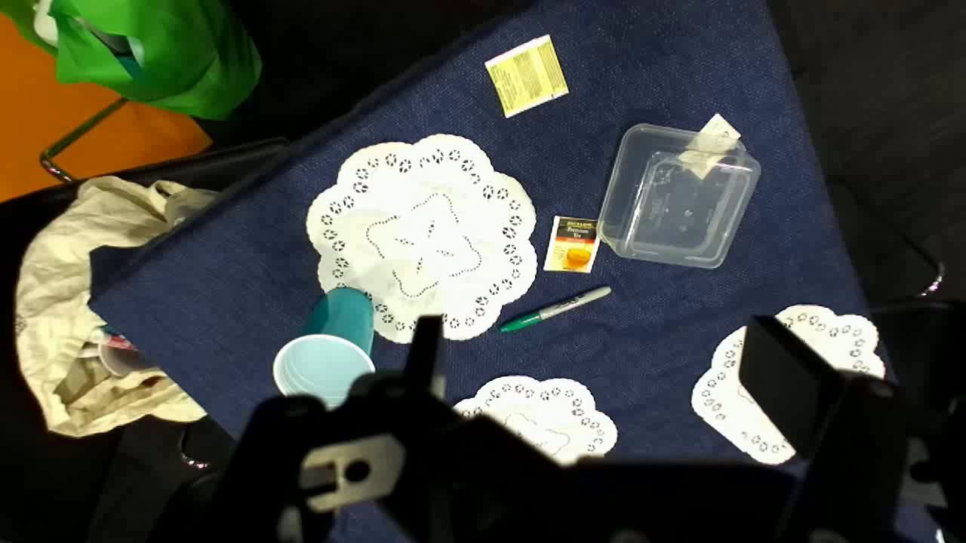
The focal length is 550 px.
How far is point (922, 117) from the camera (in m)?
1.413
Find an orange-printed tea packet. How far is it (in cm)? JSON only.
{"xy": [573, 245], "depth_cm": 61.0}
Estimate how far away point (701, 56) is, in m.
0.523
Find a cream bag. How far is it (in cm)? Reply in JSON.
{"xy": [64, 294], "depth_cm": 72.8}
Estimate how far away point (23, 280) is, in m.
0.724
